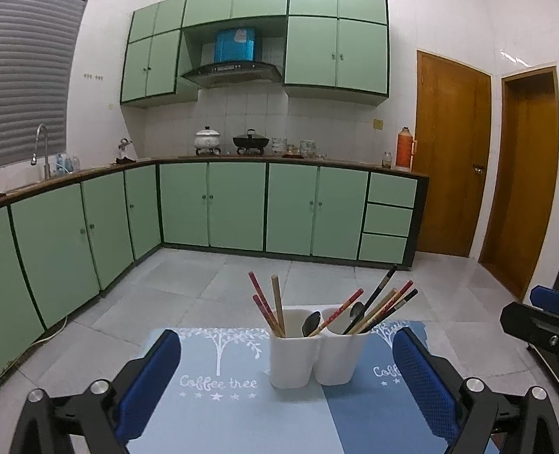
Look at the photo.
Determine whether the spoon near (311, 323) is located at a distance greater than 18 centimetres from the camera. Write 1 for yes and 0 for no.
1
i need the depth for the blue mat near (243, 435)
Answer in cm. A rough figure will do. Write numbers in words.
Twenty-eight centimetres
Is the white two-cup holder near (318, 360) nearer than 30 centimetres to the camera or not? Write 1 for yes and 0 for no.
0
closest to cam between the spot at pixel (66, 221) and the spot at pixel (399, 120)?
The spot at pixel (66, 221)
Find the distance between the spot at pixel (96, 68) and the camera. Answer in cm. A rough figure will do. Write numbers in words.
One hundred fifty-five centimetres
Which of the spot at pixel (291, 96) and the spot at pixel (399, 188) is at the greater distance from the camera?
The spot at pixel (291, 96)
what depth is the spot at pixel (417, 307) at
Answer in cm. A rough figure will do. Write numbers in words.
One hundred forty-seven centimetres
